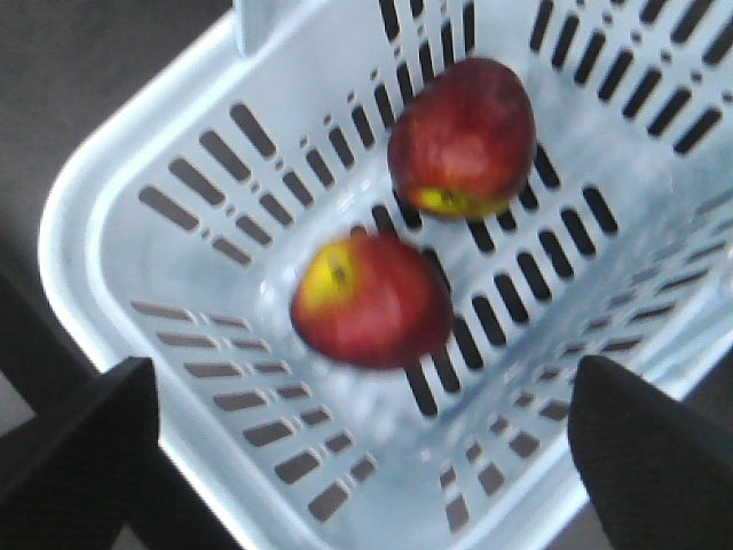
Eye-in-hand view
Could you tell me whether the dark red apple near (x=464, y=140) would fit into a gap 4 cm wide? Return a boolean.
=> false
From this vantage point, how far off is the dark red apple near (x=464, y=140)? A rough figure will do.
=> About 27 cm.
